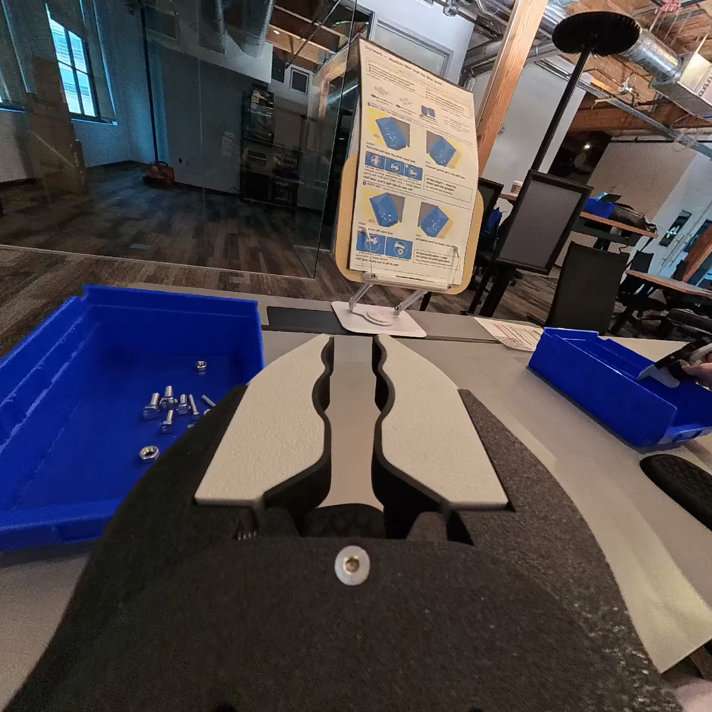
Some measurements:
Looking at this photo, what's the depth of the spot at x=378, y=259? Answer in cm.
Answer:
60.7
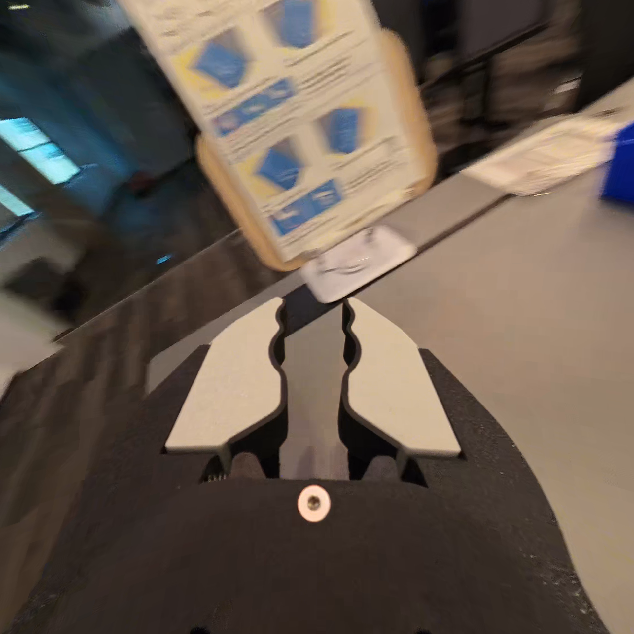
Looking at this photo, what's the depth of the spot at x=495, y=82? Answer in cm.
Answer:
272.4
